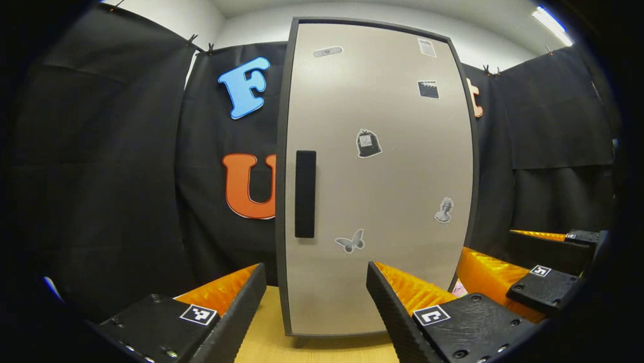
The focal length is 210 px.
What's the camera's distance to the surface at (x=328, y=232) in millimetres?
=> 309 mm
Depth estimate for the surface at (x=321, y=78), please. Use millimetres.
=> 300 mm
Under 200 mm from the camera, the surface at (x=342, y=257)? Yes or no?
=> no
Please determine how far apart the surface at (x=463, y=113) and the surface at (x=300, y=320) are. Use millimetres.
=> 563 mm
